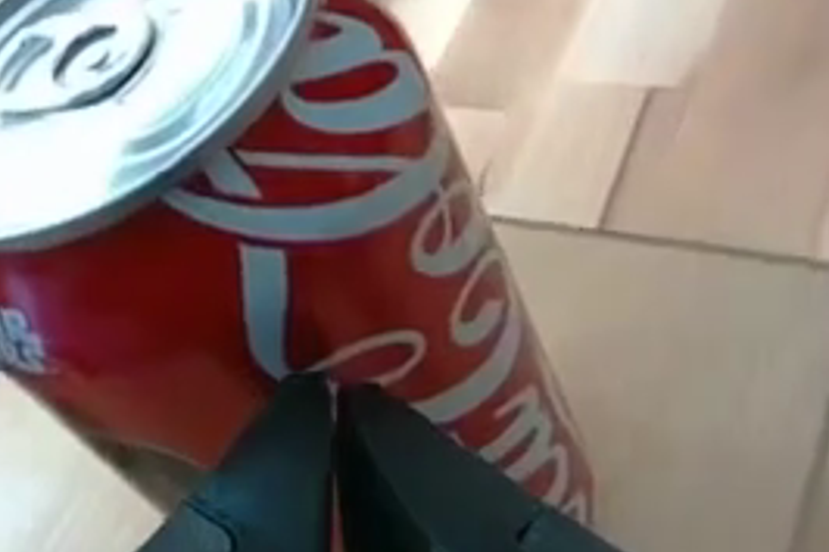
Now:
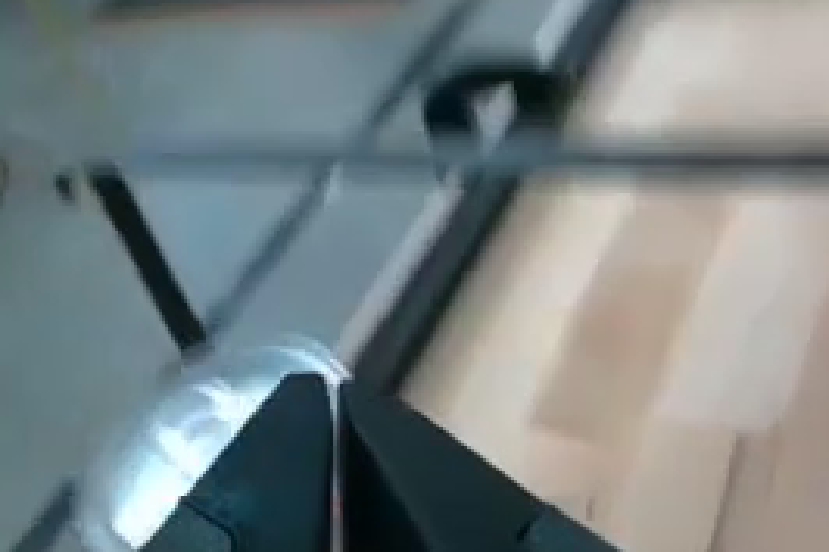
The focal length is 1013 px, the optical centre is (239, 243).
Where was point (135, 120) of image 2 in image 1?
out of view
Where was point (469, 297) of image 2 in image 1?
out of view
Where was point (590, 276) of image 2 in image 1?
out of view
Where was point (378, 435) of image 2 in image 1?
on the gripper
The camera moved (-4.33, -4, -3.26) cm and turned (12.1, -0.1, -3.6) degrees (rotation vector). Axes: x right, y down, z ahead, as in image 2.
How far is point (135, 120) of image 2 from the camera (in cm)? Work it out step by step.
In image 1: out of view, so can't triangulate
Estimated depth ≈ 277.1 cm
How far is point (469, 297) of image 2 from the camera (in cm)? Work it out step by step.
In image 1: out of view, so can't triangulate
Estimated depth ≈ 44.2 cm
